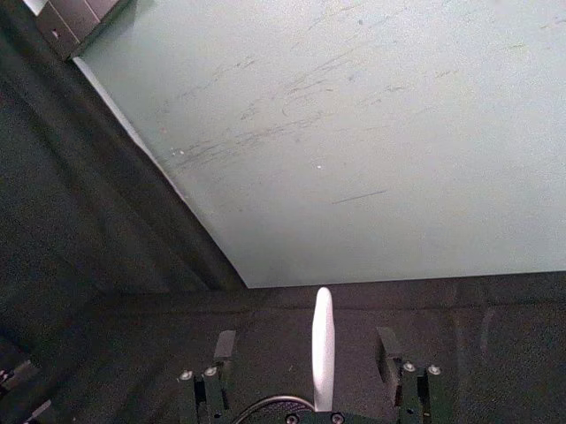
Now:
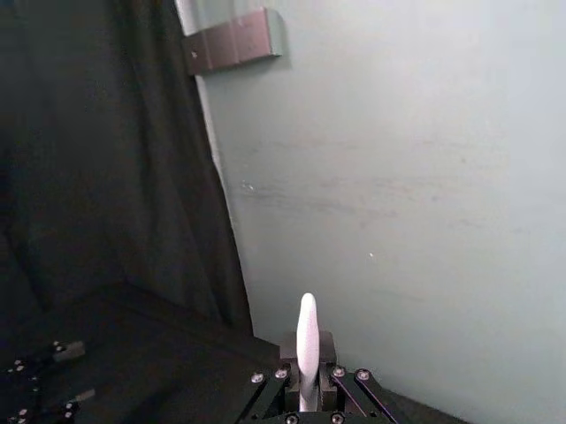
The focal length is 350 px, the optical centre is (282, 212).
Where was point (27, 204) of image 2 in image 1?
out of view
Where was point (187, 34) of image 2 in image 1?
[36, 13]
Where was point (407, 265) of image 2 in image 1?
[356, 161]
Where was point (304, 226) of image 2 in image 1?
[246, 167]
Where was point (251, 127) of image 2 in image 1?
[150, 88]
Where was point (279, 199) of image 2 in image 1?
[211, 151]
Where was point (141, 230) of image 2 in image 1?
[92, 238]
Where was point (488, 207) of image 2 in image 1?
[405, 61]
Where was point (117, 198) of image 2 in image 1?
[49, 216]
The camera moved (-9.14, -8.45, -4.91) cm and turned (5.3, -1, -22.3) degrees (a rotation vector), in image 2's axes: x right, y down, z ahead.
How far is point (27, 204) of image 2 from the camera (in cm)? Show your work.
In image 1: out of view, so can't triangulate
Estimated depth ≈ 75.2 cm
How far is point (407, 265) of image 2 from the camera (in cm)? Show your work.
In image 1: (356, 161)
Lens distortion: small
Corrected for the turn = (356, 161) rotated by (-5.3, 1, 22.3) degrees = (369, 226)
Shift in y = 226 − 265 = -39 px
Pixels from centre = 226 − 212 = 14 px
Depth = (focal length × move down − pixels from centre × move ahead) ÷ shift = (350 × (-8.45) − 14 × (-4.91)) ÷ (-39) = (-2957.5 − (-68.74)) ÷ (-39) = -2888.76 ÷ (-39) = 74.1 cm
